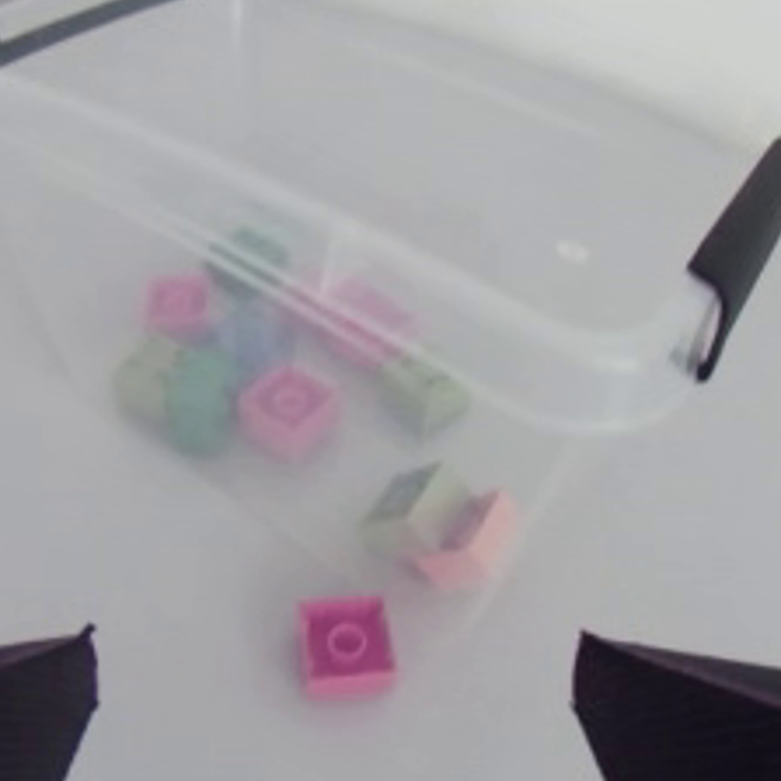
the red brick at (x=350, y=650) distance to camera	27.9 cm.
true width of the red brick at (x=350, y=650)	3.3 cm.
